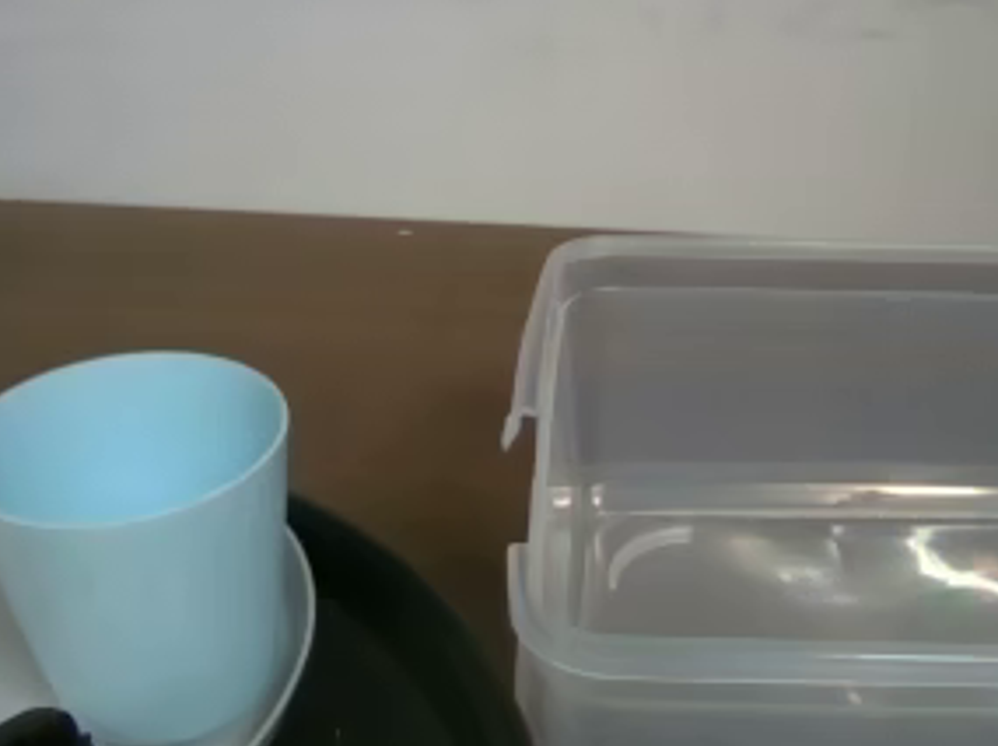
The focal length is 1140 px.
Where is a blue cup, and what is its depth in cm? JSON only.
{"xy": [120, 460], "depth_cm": 29.9}
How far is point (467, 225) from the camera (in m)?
0.626
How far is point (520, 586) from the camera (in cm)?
21.0
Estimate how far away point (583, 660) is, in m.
0.197
